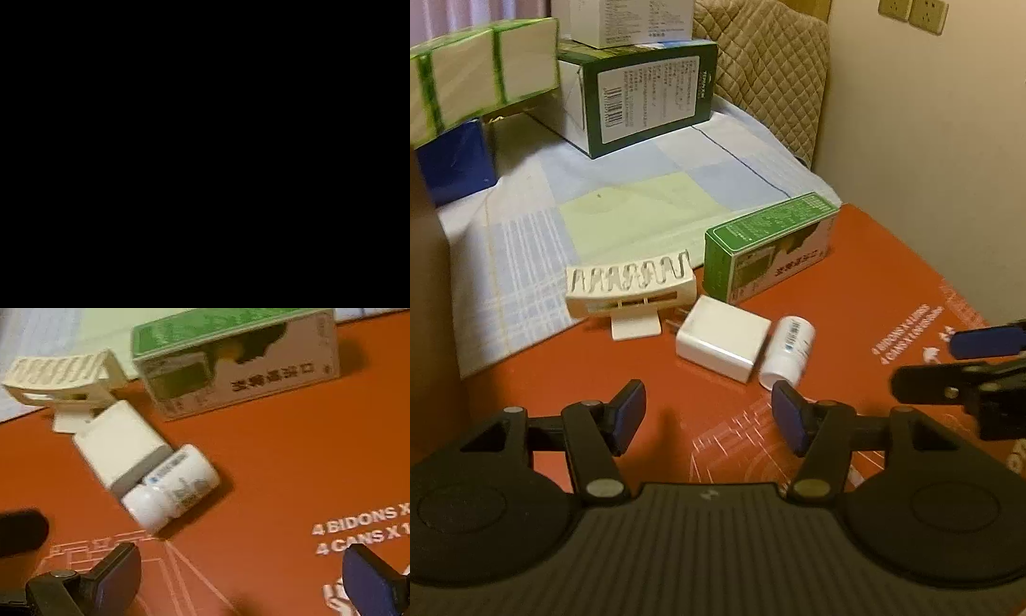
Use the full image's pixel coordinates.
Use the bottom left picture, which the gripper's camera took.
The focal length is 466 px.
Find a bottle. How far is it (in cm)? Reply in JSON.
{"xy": [172, 486], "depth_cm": 23.3}
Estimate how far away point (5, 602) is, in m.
0.082
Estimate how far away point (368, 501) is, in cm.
23.2
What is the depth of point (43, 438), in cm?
31.0
